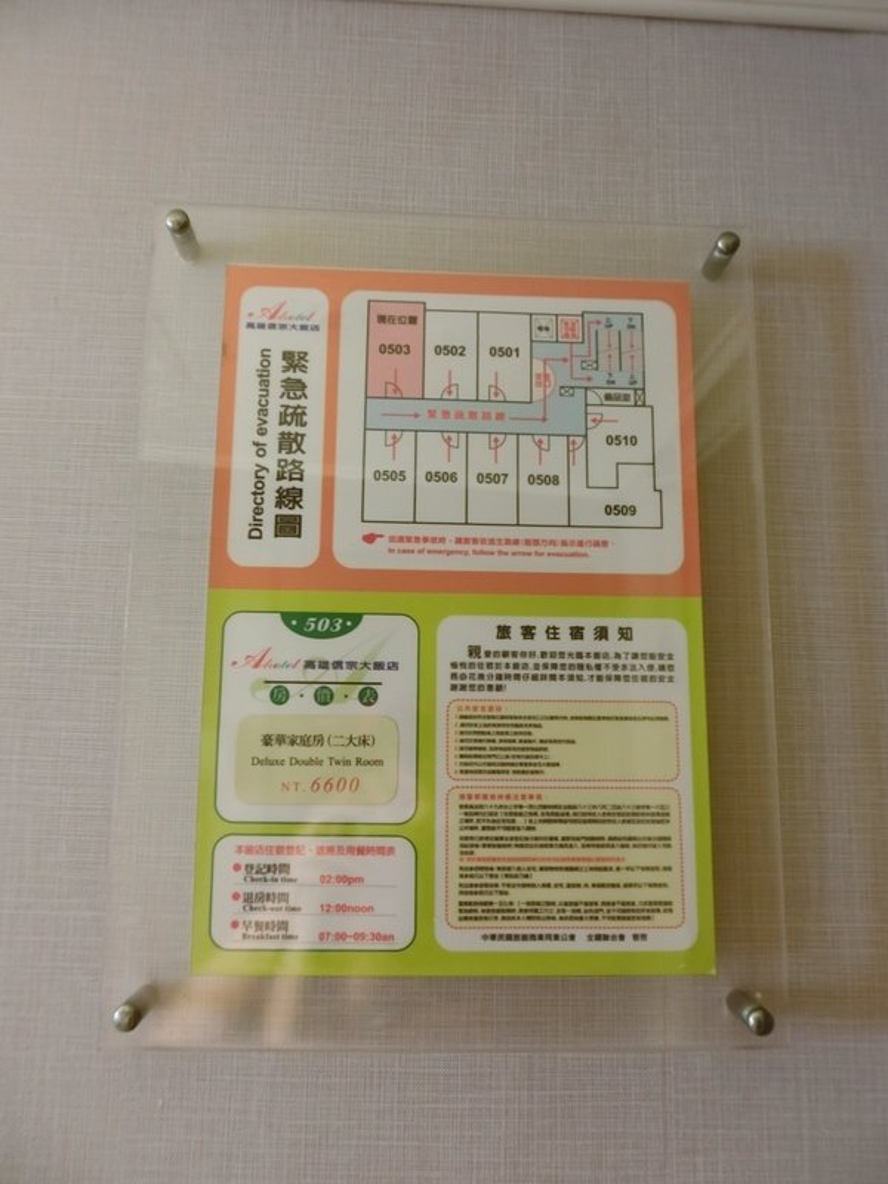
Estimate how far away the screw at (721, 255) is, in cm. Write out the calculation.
Endpoints: (735, 232), (706, 279)
Real span ≈ 2.7 cm
Span in pixels = √((735 - 706)² + (279 - 232)²) = 55 px
Focal length ≈ 850 px
Depth = focal length · real span / span in pixels = 850 · 2.7 / 55 = 41.7 cm
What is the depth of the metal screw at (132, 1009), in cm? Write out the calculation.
Endpoints: (153, 984), (116, 1031)
Real span ≈ 2.4 cm
Span in pixels = √((153 - 116)² + (1031 - 984)²) = 60 px
Depth = focal length · real span / span in pixels = 850 · 2.4 / 60 = 34.0 cm
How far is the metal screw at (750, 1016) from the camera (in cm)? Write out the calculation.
Endpoints: (729, 991), (772, 1033)
Real span ≈ 2.5 cm
Span in pixels = √((772 - 729)² + (1033 - 991)²) = 60 px
Depth = focal length · real span / span in pixels = 850 · 2.5 / 60 = 35.4 cm
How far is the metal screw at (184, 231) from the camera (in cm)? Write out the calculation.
Endpoints: (173, 208), (191, 261)
Real span ≈ 2.6 cm
Span in pixels = √((191 - 173)² + (261 - 208)²) = 56 px
Depth = focal length · real span / span in pixels = 850 · 2.6 / 56 = 39.5 cm
